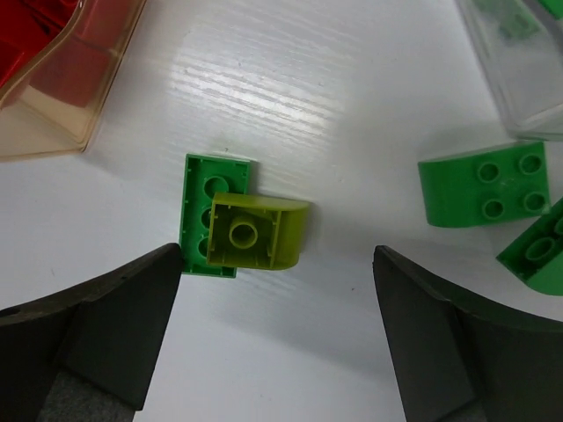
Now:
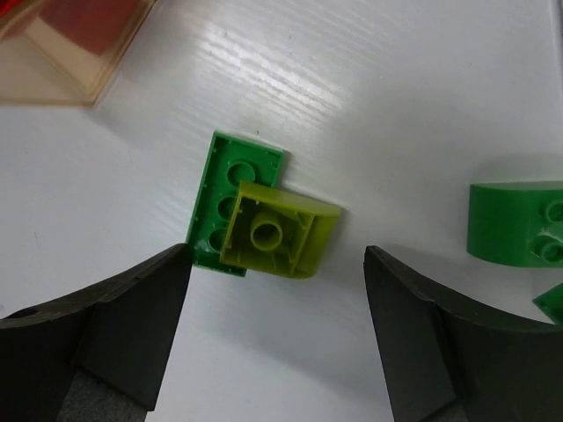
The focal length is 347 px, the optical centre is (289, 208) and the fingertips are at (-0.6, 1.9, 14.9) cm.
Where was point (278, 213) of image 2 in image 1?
[251, 214]
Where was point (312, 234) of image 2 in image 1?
[283, 227]
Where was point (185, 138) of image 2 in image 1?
[166, 165]
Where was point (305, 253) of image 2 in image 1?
[280, 246]
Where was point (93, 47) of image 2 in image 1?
[78, 102]
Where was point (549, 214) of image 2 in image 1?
[481, 175]
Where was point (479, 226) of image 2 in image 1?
[431, 197]
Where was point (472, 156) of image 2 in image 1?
[414, 137]
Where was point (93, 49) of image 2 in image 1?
[78, 103]
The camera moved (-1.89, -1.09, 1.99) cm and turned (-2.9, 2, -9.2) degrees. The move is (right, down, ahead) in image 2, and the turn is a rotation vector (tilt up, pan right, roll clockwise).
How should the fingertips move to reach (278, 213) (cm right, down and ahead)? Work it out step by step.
In image 1: (251, 214)
Lens distortion: small
With the camera's turn undone = (251, 214) rotated by (2.9, -2, 9.2) degrees = (240, 189)
Disparity in x = 240 - 278 = -38 px
Pixels from centre = 240 - 289 = -49 px
Depth = (focal length * move right - pixels from centre * move ahead) / disparity = (347 * (-1.89) - (-49) * 1.99) / (-38) = (-655.83 - (-97.51)) / (-38) = -558.32 / (-38) = 14.7 cm
Right of the camera = (x - centre x) * depth / focal length = (278 - 289) * 14.7 / 347 = -0.5 cm
Down from the camera = (y - centre y) * depth / focal length = (213 - 208) * 14.7 / 347 = 0.2 cm
From the fingertips = (right, down, depth) - fingertips = (-0.5, 0.2, 14.7) - (-0.6, 1.9, 14.9) = (0.1, -1.7, -0.2) cm
Would closing now pinch that exact spot? maybe
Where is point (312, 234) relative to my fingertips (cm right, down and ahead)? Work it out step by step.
In image 1: (283, 227)
Lens distortion: small
With the camera's turn undone = (283, 227) rotated by (2.9, -2, 9.2) degrees = (269, 207)
Disparity in x = 269 - 312 = -43 px
Pixels from centre = 269 - 289 = -20 px
Depth = (focal length * move right - pixels from centre * move ahead) / disparity = (347 * (-1.89) - (-20) * 1.99) / (-43) = (-655.83 - (-39.8)) / (-43) = -616.03 / (-43) = 14.3 cm
Right of the camera = (x - centre x) * depth / focal length = (312 - 289) * 14.3 / 347 = 0.9 cm
Down from the camera = (y - centre y) * depth / focal length = (234 - 208) * 14.3 / 347 = 1.1 cm
From the fingertips = (right, down, depth) - fingertips = (0.9, 1.1, 14.3) - (-0.6, 1.9, 14.9) = (1.5, -0.8, -0.6) cm
Would closing now pinch that exact spot? maybe
